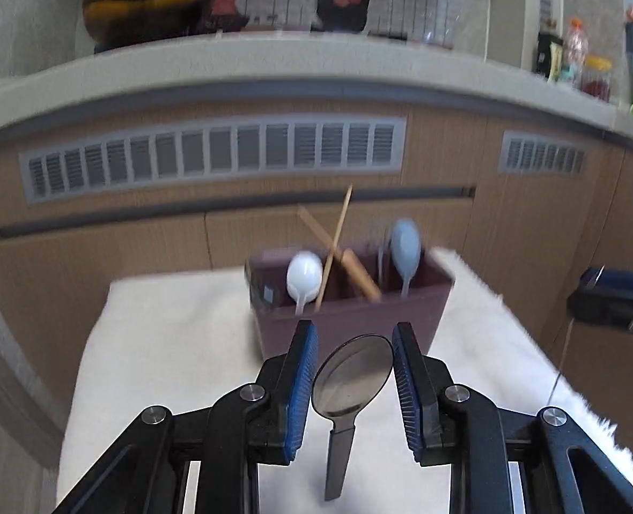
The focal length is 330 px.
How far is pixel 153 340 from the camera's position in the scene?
0.356 meters

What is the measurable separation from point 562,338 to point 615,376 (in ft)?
0.707

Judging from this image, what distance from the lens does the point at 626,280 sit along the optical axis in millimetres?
118

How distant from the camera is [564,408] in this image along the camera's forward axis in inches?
9.79

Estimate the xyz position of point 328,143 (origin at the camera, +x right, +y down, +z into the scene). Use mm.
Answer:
(14, -153, 429)

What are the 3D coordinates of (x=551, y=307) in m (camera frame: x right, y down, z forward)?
(0.669, 0.157, 0.769)

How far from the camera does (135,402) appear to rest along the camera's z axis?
279mm

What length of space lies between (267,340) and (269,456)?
210 mm

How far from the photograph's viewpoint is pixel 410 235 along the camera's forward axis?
0.341 metres

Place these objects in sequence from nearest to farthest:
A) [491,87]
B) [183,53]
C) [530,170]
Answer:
[183,53] < [491,87] < [530,170]

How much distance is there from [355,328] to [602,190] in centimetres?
73.7

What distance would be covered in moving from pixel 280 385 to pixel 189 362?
28.9 centimetres

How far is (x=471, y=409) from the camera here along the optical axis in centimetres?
6.8

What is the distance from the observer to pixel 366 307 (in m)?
0.273

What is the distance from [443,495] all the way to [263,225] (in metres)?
0.403

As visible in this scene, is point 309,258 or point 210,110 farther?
point 210,110

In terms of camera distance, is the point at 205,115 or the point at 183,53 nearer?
the point at 183,53

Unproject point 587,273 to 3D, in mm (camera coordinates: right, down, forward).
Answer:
(150, 11, 138)

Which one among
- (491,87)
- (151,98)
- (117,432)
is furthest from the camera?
(491,87)

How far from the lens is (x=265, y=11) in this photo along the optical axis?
2.424ft

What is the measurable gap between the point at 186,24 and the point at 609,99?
43.70 inches

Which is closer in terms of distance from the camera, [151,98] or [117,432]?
[117,432]

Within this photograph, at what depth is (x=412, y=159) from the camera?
46.4cm
